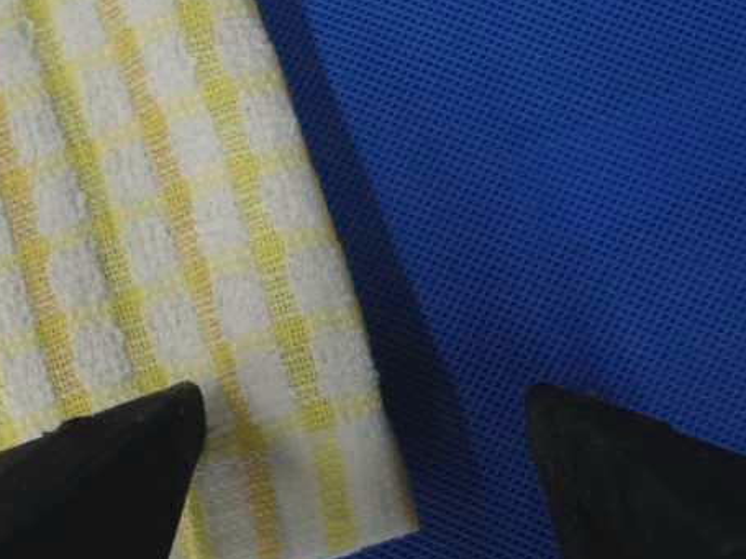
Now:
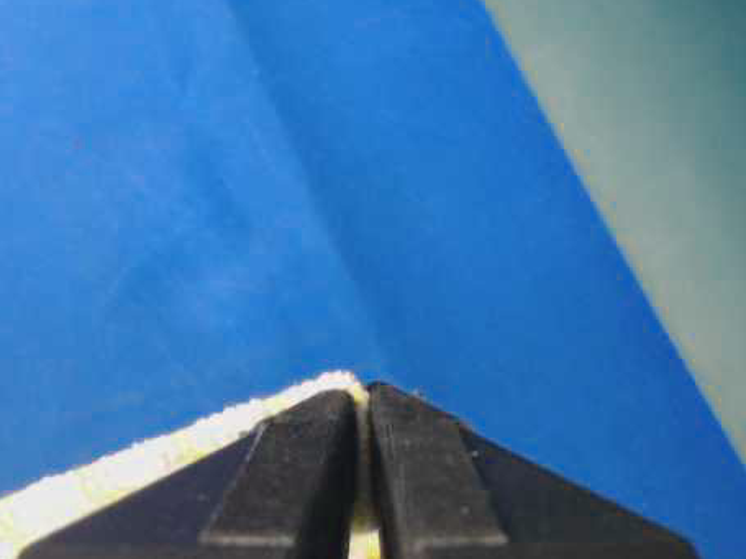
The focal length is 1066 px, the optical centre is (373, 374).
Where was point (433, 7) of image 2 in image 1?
out of view
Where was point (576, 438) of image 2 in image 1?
out of view
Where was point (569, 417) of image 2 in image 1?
out of view
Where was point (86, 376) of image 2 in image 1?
out of view
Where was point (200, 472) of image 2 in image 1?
on the gripper
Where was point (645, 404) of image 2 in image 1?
out of view
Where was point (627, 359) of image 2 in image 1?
out of view
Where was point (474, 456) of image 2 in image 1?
on the gripper
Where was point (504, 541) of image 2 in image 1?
on the gripper
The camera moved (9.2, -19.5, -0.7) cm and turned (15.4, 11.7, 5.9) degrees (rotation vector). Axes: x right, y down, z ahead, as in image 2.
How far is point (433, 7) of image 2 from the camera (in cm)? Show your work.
Same point in image 1: out of view, so can't triangulate
Estimated depth ≈ 33.4 cm
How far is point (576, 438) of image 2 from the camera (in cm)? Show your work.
Same point in image 1: out of view, so can't triangulate
Estimated depth ≈ 28.3 cm
